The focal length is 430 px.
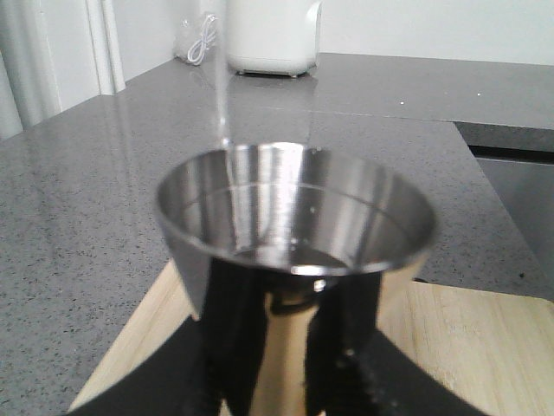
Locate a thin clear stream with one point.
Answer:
[223,95]

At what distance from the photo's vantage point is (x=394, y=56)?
1.226 meters

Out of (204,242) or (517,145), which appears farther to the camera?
(517,145)

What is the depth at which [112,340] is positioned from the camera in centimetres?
27.7

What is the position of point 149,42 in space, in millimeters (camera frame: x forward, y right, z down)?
(949, -283, -328)

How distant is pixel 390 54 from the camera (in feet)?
4.011

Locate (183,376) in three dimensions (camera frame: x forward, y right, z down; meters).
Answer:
(0.070, -0.015, 0.030)

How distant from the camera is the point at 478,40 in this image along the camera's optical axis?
3.858 feet

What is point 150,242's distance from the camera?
37.6 centimetres

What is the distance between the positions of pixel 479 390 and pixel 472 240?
7.41 inches

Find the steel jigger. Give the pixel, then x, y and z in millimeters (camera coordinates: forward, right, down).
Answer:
[294,217], at (93, 4, 6)

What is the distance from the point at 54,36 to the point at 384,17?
857 millimetres

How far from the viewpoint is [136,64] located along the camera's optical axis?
904 mm

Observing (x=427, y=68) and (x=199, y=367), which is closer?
(x=199, y=367)

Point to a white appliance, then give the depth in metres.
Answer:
(273, 35), 0.899 metres

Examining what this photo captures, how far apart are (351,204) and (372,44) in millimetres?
1231

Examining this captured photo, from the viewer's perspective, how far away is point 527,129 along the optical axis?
2.290ft

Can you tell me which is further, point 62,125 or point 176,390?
point 62,125

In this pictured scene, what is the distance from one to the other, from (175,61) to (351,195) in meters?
1.054

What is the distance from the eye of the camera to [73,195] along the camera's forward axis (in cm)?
44.8
